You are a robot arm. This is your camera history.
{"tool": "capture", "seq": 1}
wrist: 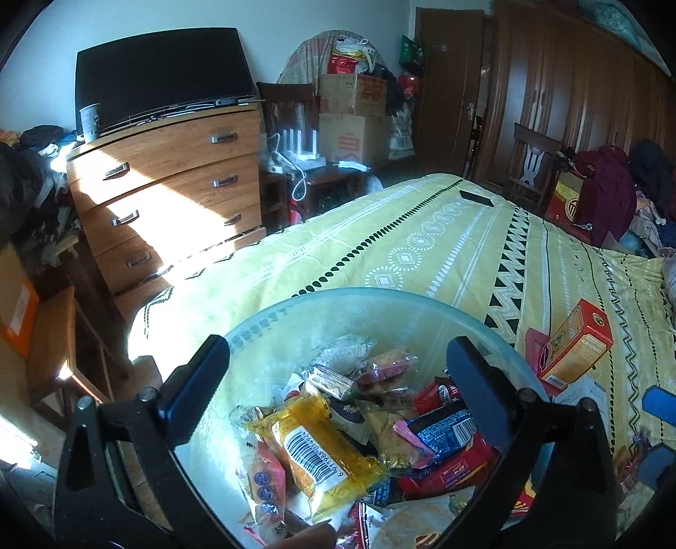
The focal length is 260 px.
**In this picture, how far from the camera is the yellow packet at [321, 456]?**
About 5.5 inches.

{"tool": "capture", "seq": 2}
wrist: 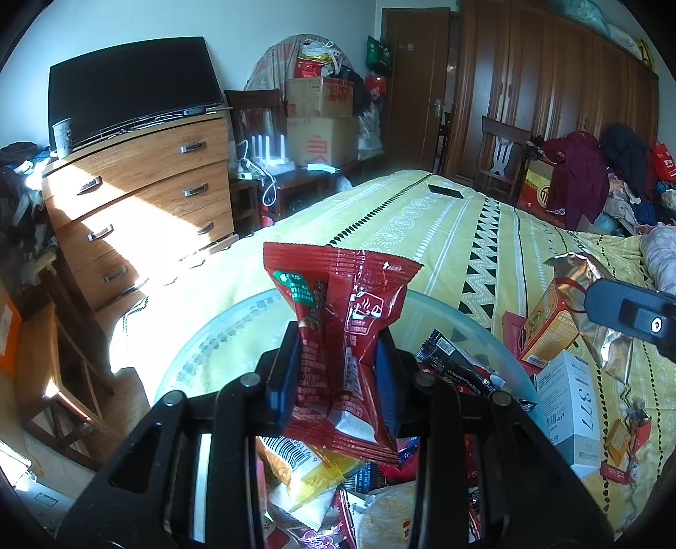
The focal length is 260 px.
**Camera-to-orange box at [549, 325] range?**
About 11.2 inches.

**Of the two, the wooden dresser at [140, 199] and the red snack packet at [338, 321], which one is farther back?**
The wooden dresser.

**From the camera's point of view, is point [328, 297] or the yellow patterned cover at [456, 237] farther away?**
The yellow patterned cover at [456, 237].

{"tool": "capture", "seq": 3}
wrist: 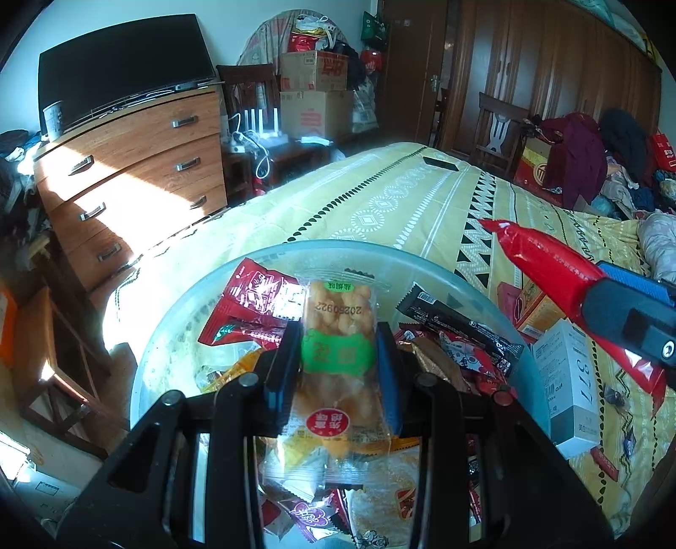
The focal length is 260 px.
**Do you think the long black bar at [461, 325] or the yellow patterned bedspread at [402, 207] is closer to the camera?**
The long black bar.

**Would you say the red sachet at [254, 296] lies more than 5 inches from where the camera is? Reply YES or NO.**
YES.

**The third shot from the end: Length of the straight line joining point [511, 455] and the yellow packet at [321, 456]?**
About 5.4 inches.

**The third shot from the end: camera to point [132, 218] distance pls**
About 27.1 inches.

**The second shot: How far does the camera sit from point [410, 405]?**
About 2.8 inches.

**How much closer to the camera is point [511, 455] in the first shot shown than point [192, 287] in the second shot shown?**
14.5 inches.

